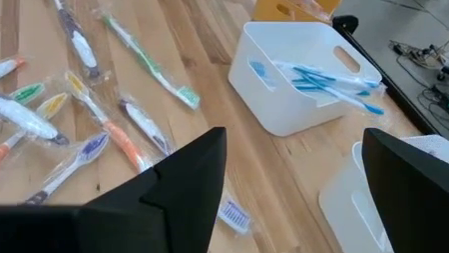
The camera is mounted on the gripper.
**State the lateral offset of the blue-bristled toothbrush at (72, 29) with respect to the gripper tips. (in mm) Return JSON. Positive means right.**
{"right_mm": -237}

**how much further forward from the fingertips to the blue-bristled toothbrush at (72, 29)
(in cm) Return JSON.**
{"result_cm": 28.1}

